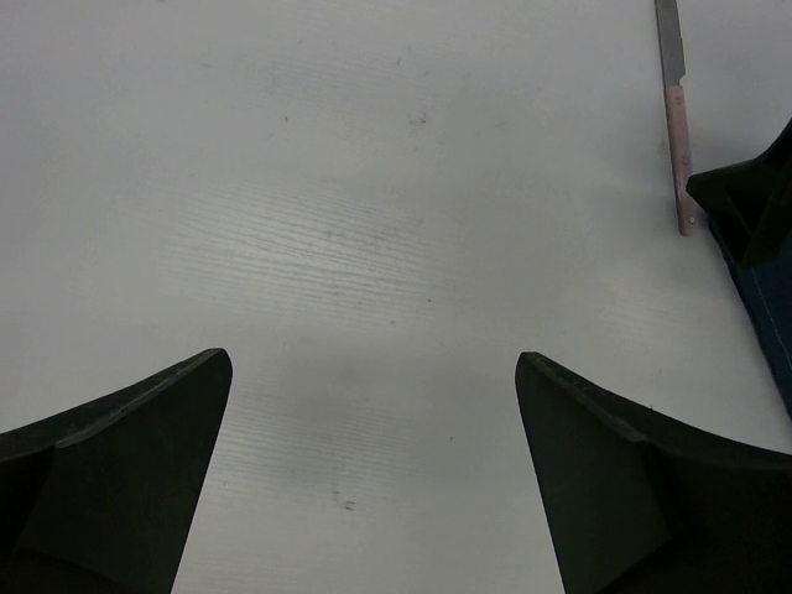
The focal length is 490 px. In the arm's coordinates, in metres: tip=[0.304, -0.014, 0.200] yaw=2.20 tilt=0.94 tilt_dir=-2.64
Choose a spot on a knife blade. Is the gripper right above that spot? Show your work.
Knife blade: at (672, 50)
Where the gripper would land: (335, 341)
Offset right in the picture ≈ 0.255 m
Offset up in the picture ≈ 0.225 m
Picture right, in the arm's axes = (cos(yaw), sin(yaw)) = (cos(2.20), sin(2.20)) = (-0.589, 0.808)
Picture up, in the arm's axes = (-sin(yaw), cos(yaw)) = (-0.808, -0.589)
Move = offset right · picture right + offset up · picture up = 0.255 · (-0.589, 0.808) + 0.225 · (-0.808, -0.589) = (-0.332, 0.074) m
Target = tip + move = (0.304, -0.014) + (-0.332, 0.074) = (-0.028, 0.060) m
Length of the move = √((-0.332)² + 0.074²) = 0.340 m
Lined up (within 0.02 m)? 0.340 ≥ 0.02, so no
